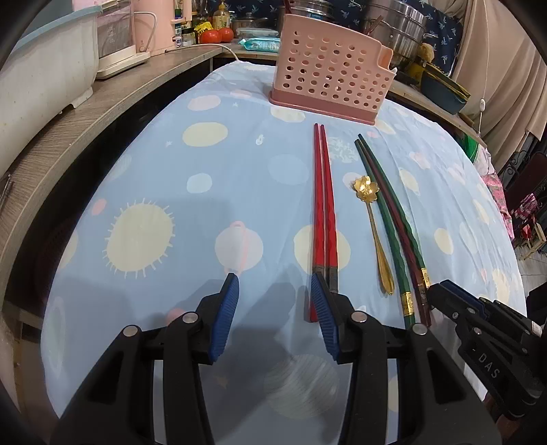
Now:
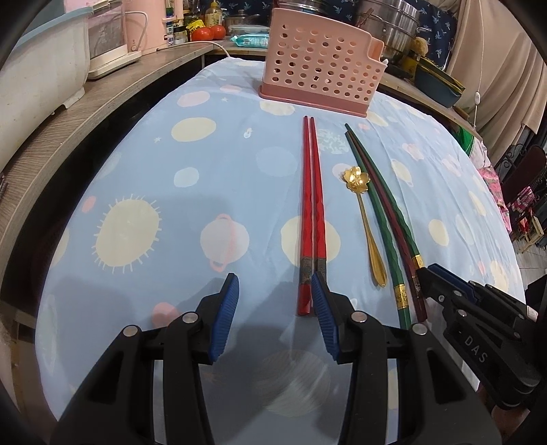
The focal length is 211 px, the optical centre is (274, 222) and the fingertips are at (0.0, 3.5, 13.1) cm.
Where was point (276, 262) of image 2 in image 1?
[289, 270]
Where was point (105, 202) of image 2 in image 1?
[115, 205]
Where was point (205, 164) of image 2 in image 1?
[217, 170]
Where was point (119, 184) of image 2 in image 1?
[129, 187]
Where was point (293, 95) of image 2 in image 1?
[303, 102]
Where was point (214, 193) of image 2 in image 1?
[226, 200]
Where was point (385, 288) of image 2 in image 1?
[392, 295]
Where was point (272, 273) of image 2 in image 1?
[285, 281]
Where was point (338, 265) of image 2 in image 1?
[349, 273]
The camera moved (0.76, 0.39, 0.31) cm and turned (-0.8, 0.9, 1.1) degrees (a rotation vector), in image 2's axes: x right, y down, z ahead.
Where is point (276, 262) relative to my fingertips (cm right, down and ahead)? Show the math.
Same point in image 1: (289, 270)
Lens distortion: small
Without the rotation = (289, 270) rotated by (0.8, -0.9, -1.1) degrees = (287, 267)
Shift in x = 287 - 276 = 11 px
Pixels from centre = 287 - 274 = 13 px
Depth = (focal length * move right - pixels from centre * move ahead) / shift = (211 * 0.76 - 13 * 0.31) / 11 = (160.36 - 4.03) / 11 = 156.33 / 11 = 14.2 cm
Right of the camera = (x - centre x) * depth / focal length = (276 - 274) * 14.2 / 211 = 0.1 cm
Down from the camera = (y - centre y) * depth / focal length = (262 - 222) * 14.2 / 211 = 2.7 cm
Offset = (right, down, depth) - fingertips = (0.1, 2.7, 14.2) - (0.0, 3.5, 13.1) = (0.1, -0.8, 1.1) cm
Is that point where the fingertips would close? maybe
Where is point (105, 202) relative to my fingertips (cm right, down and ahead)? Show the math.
Same point in image 1: (115, 205)
Lens distortion: too large to triangulate
Depth ≈ 14.7 cm
Right of the camera ≈ -15.5 cm
Down from the camera ≈ -1.8 cm
Offset = (right, down, depth) - fingertips = (-15.5, -1.8, 14.7) - (0.0, 3.5, 13.1) = (-15.5, -5.3, 1.6) cm
Is that point where the fingertips would close? no
